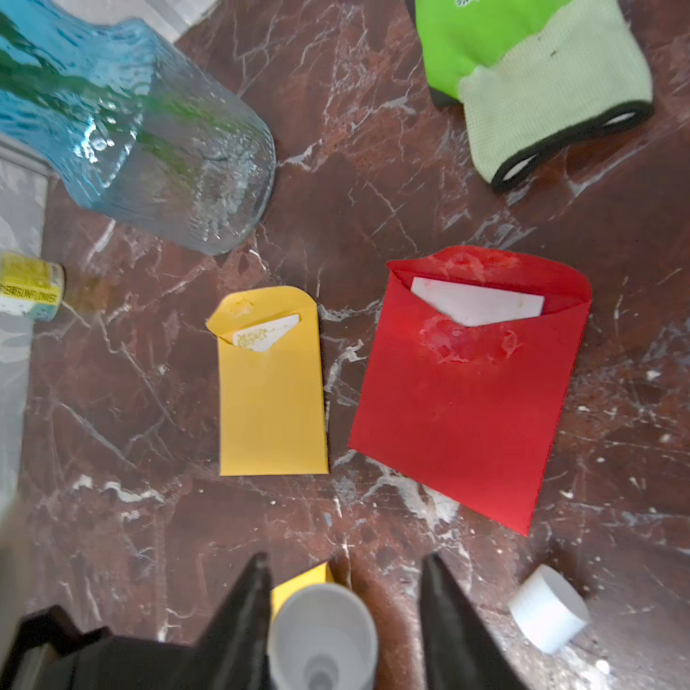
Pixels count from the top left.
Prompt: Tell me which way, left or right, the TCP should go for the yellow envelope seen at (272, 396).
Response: left

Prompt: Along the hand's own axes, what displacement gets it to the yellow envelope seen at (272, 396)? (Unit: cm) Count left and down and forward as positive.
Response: 5.5, 7.5, 18.5

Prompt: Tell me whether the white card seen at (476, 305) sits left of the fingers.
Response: No.

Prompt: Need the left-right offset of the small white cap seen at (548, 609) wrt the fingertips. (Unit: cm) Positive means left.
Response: -8.5

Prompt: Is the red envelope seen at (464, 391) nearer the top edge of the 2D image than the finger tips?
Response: Yes.

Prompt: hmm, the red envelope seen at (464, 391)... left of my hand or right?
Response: right

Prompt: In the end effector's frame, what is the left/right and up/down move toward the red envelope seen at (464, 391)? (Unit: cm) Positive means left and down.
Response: -6.5, 2.6

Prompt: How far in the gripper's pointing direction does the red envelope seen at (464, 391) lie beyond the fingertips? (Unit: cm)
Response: 11.6

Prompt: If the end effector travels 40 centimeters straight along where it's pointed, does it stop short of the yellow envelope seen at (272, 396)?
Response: No.

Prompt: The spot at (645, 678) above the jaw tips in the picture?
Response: No.

